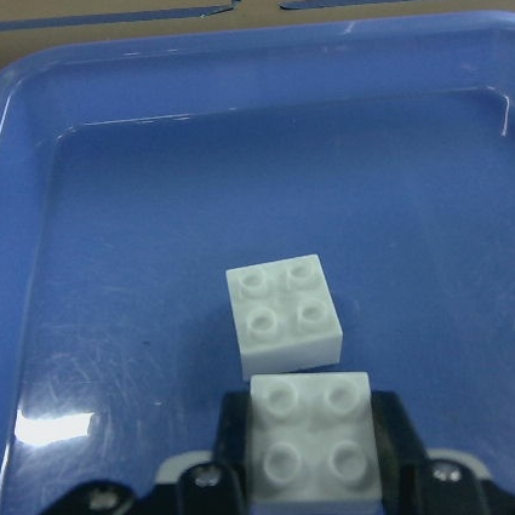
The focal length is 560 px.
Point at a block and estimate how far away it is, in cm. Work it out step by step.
Position in the image: (286, 321)
Edge pixels: (235, 325), (334, 307)
Size in the image = sqrt((334 - 235)^2 + (325 - 307)^2) = 101 px
Real size ≈ 3.2 cm
Depth = focal length * real size / size in the image = 560 * 3.2 / 101 = 17.7 cm
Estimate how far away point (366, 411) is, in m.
0.145
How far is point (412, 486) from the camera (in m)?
0.117
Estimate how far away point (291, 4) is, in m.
0.342
